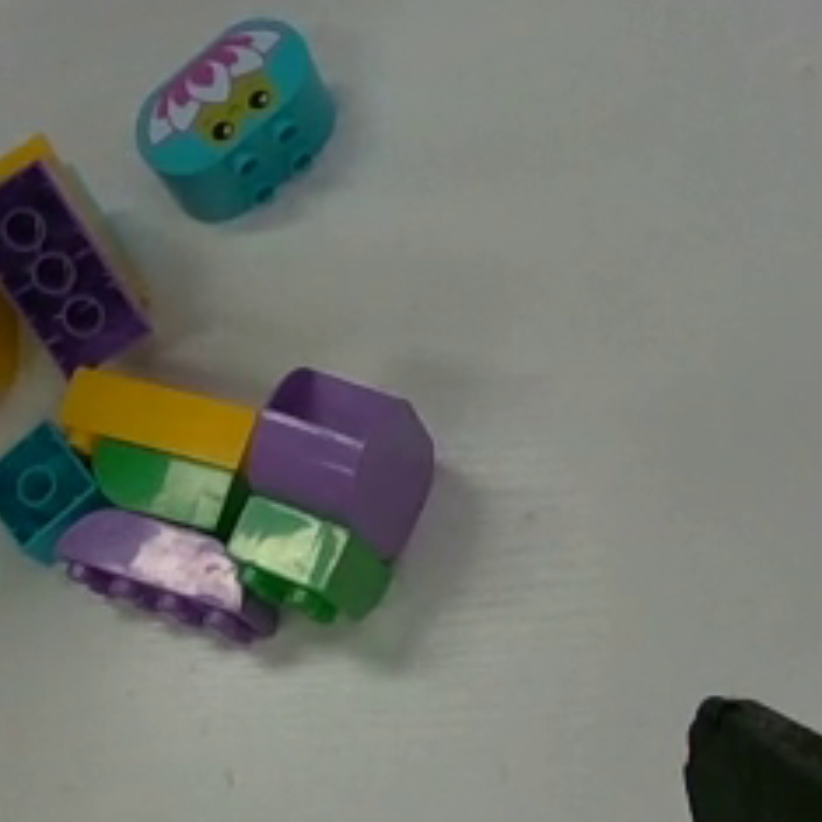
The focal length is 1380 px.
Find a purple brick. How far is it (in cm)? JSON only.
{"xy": [26, 232], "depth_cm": 42.0}
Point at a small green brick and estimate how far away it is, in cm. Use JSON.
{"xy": [306, 564], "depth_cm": 36.5}
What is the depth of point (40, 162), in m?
0.408
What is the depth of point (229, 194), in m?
0.445
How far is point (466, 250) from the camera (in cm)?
42.9
